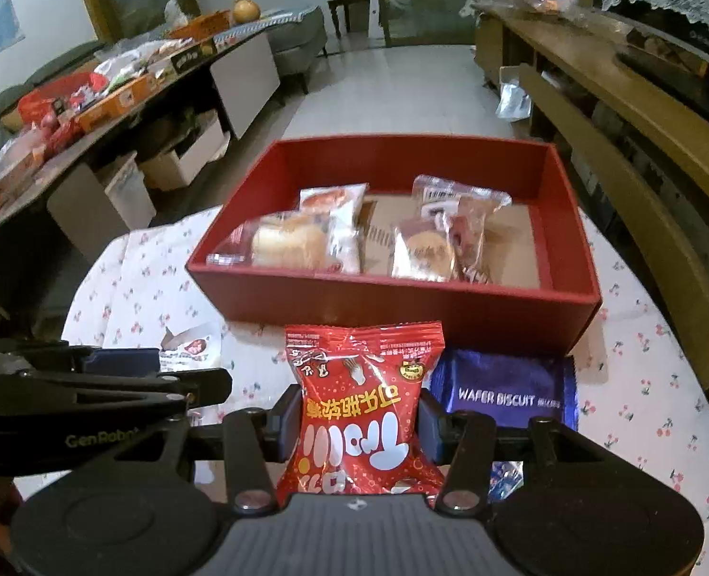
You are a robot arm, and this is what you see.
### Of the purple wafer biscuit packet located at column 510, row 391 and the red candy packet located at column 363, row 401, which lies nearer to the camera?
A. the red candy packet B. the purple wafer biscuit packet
A

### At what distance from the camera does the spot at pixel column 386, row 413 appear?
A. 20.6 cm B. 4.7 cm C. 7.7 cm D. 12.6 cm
D

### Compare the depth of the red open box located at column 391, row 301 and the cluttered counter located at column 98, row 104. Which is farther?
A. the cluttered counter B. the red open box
A

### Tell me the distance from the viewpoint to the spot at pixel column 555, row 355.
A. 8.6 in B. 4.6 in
A

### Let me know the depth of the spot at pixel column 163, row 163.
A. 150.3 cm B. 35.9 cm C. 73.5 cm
C

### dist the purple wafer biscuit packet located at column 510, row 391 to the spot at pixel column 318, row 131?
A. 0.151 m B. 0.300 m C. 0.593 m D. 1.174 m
D

